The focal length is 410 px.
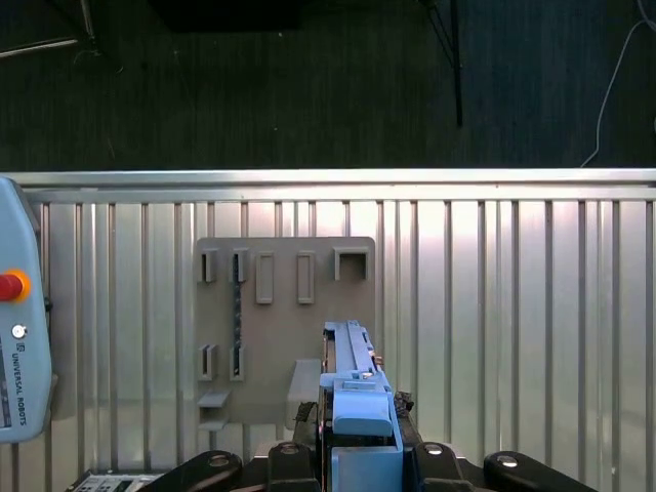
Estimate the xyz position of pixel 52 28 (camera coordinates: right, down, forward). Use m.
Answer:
(-0.873, -0.705, 1.272)

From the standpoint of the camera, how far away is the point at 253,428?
1.558ft

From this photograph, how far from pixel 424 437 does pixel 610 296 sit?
275mm

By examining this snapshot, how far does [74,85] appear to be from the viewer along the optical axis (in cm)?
128.5

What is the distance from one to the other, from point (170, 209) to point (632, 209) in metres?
0.544

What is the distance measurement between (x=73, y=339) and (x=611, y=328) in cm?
63.7

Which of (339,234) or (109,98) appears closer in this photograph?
(339,234)

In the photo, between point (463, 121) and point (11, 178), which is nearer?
point (11, 178)

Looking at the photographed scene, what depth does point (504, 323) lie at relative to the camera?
47.5cm

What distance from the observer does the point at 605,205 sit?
1.551 feet

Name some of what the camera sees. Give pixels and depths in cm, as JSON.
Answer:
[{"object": "grey slotted rack", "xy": [278, 309], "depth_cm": 46.4}, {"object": "ribbed metal table", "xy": [513, 309], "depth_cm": 47.5}]

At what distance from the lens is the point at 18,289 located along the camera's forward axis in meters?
0.427

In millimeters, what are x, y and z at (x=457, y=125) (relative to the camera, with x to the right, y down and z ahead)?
(408, -395, 1274)

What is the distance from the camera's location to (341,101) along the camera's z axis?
127.6 cm

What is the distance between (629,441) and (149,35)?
5.017 ft

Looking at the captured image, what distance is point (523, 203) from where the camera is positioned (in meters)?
0.474

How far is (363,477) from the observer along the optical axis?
0.116m

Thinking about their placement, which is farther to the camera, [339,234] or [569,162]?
[569,162]
